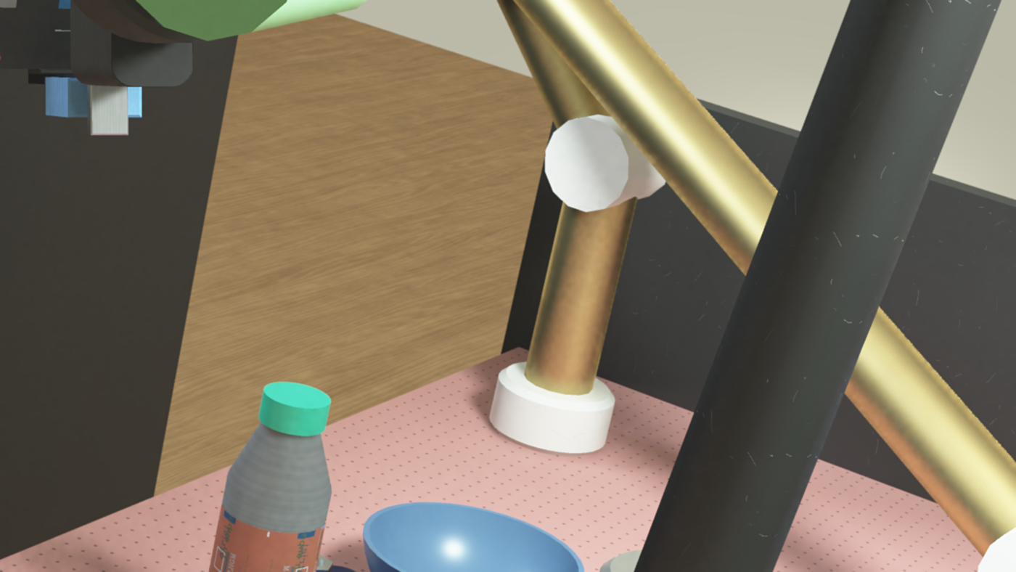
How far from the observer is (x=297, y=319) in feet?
12.897

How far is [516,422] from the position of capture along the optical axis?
149.3 centimetres

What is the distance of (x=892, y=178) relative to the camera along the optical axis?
2.718 feet

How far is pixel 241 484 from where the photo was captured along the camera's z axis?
3.595 ft

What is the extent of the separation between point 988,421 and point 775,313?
2.354 ft

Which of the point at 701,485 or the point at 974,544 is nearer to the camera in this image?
the point at 701,485

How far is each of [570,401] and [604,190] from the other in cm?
13.2

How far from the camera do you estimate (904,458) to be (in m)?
1.243

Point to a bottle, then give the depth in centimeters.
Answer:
(277, 488), 109.0 centimeters

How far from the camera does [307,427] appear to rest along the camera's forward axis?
109.1 cm

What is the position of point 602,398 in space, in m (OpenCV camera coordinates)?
(0.057, 0.068, 1.503)

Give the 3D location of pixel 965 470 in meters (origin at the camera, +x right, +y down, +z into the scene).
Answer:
(0.222, 0.090, 1.213)

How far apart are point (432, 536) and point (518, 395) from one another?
223 mm

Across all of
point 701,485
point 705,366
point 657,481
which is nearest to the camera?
point 701,485

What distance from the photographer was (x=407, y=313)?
4.080 metres

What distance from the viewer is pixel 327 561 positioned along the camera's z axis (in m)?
1.253

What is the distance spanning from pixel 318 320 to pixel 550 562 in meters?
2.704

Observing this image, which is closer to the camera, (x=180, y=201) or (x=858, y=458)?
(x=858, y=458)
